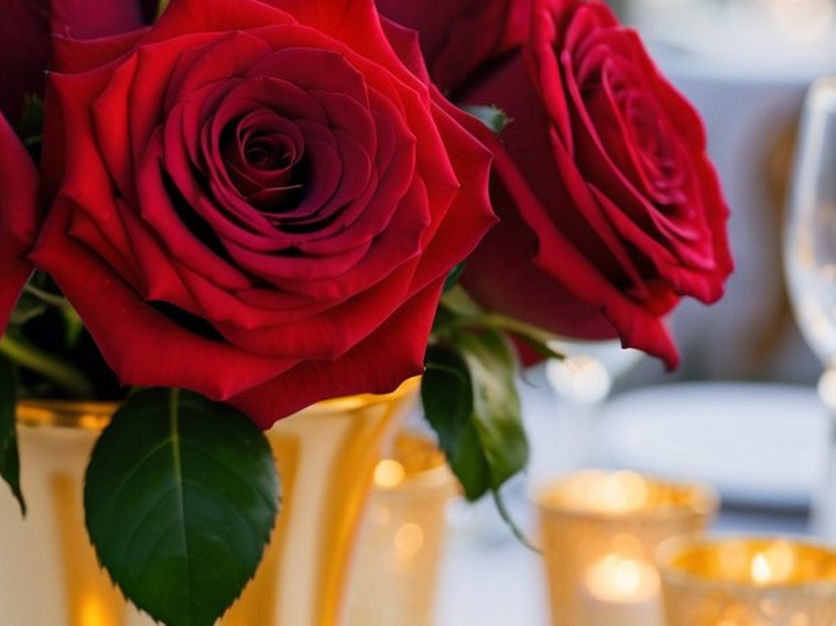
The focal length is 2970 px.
Query: What's the camera's distance to the vase rim?
A. 35.3 inches
B. 24.8 inches
Result: B.
Query: What's the camera's distance to the red rose at (258, 198)?
A. 12.6 inches
B. 22.6 inches
Result: B.
Query: What's the camera's distance to the spot at (264, 90)?
A. 108.6 inches
B. 10.4 inches
C. 49.7 inches
D. 22.8 inches
Result: D.
Query: What's the camera's distance to the spot at (374, 278)?
A. 13.0 inches
B. 22.3 inches
C. 38.2 inches
D. 7.6 inches
Result: B.
